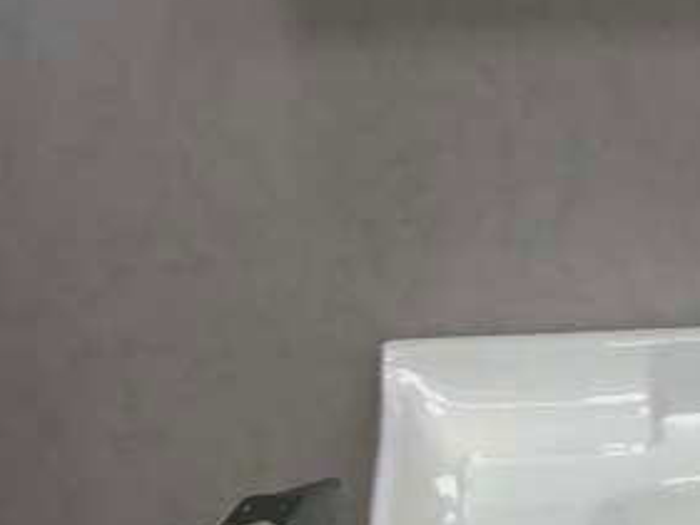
Looking through the camera, pixel (93, 36) is about 74.8 centimeters away.
The image puts pixel (190, 367) at a depth of 81.6 centimeters.
From pixel (93, 36) to pixel (482, 207) it is 30.9 centimeters.
Pixel (143, 359) is at a depth of 81.7 centimeters.
Measured from the camera, pixel (350, 133) is 75.5 centimeters away.
